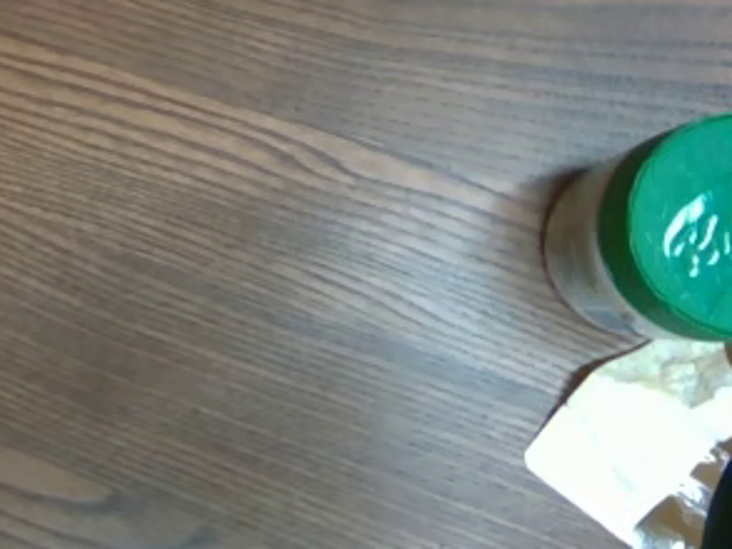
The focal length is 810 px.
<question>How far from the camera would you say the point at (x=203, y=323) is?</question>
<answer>Somewhere near 0.319 meters.</answer>
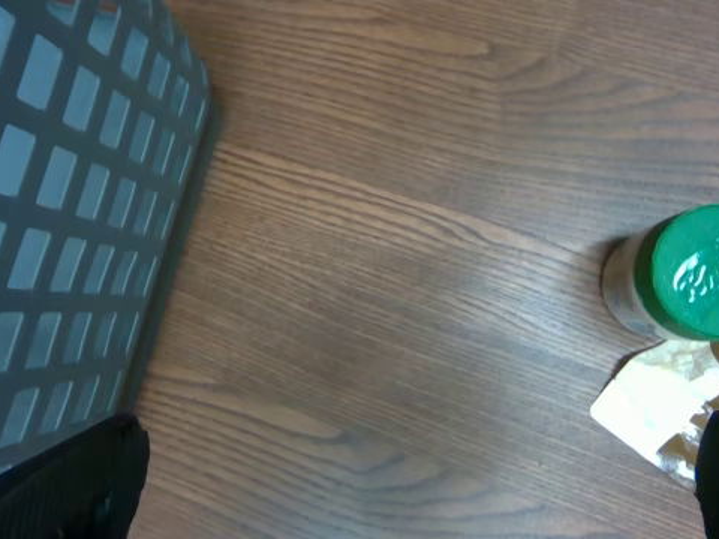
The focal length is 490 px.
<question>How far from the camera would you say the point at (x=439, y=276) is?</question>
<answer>Somewhere near 0.321 meters.</answer>
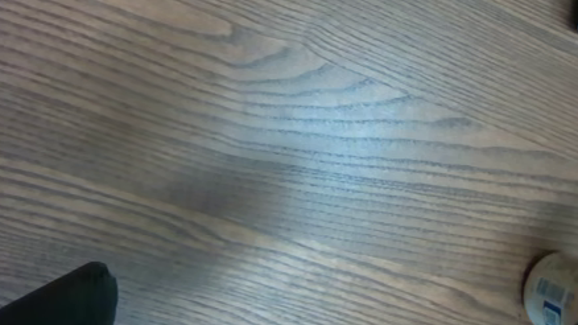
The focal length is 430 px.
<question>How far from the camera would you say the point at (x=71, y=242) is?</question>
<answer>Somewhere near 0.278 meters.</answer>
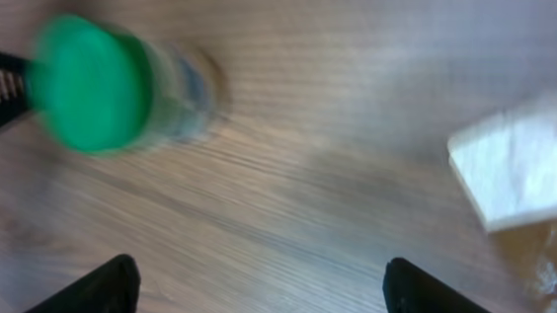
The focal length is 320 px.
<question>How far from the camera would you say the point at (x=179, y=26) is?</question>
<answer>Somewhere near 0.230 meters.</answer>
